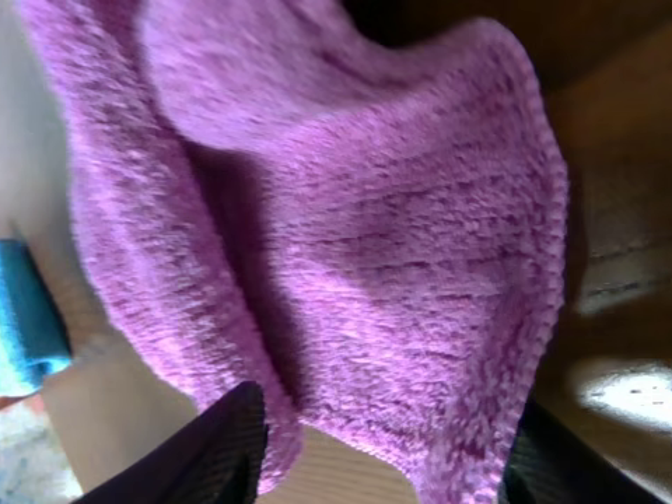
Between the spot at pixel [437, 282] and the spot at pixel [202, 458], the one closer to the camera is the spot at pixel [202, 458].
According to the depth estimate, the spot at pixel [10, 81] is 0.309 m from the camera.
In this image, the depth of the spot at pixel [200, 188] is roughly 0.124 m.
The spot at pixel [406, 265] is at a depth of 0.098 m.
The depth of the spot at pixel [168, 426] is 0.296 m.
